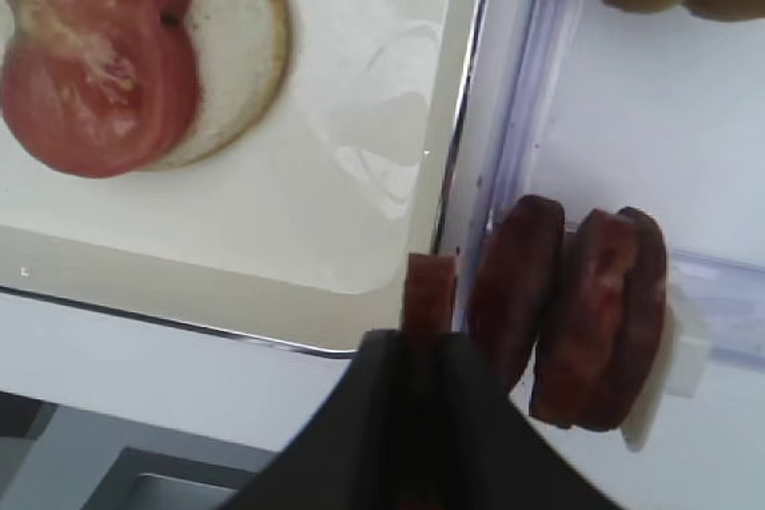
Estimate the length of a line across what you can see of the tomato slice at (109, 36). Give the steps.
Real size ≈ 4.9 cm
Edge pixels: (12, 42), (185, 32)
Apparent size = √((185 - 12)² + (42 - 32)²) = 173 px
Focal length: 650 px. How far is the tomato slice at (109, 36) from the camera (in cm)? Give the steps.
Distance from the camera = focal length × real size / apparent size = 650 × 4.9 / 173 = 18.4 cm
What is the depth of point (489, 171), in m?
0.204
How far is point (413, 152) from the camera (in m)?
0.204
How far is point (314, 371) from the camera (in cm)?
23.3
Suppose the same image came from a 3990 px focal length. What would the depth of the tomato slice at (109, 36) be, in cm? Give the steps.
Distance from the camera = focal length × real size / apparent size = 3990 × 4.9 / 173 = 113.0 cm
